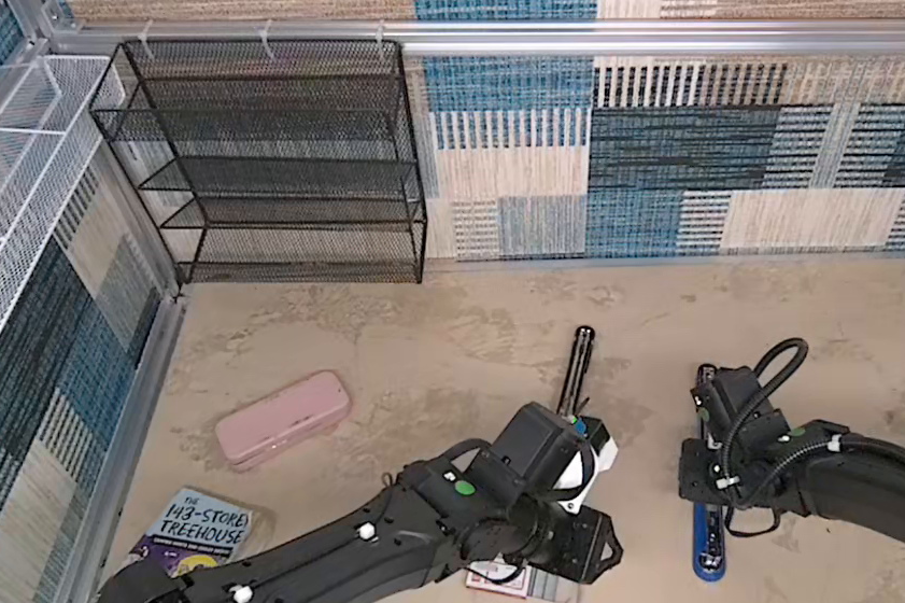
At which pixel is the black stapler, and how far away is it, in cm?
(583, 338), 111.9 cm
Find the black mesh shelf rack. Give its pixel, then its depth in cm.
(255, 160), 112.5 cm
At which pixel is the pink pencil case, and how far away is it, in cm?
(248, 433), 101.8 cm
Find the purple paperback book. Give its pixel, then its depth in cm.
(195, 530), 93.5 cm
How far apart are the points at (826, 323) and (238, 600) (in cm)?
94.5
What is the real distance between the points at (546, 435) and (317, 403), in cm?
49.9
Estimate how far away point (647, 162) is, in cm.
115.4
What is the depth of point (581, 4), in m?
0.971
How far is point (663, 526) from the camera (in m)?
0.971
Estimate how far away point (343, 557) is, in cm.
52.4
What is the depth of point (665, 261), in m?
1.284
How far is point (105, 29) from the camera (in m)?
0.949
